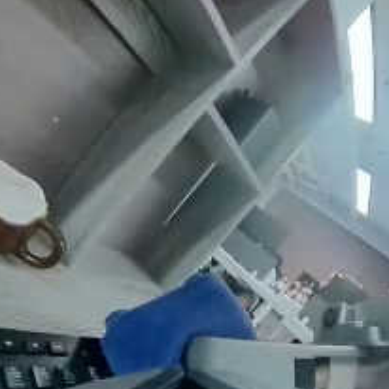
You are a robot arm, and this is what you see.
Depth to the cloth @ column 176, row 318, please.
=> Looks like 6.7 inches.
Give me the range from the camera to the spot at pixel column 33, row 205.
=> About 10.0 inches.
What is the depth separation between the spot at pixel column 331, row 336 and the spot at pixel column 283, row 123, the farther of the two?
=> Around 16.1 inches deeper.
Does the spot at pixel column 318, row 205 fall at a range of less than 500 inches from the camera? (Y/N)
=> Y
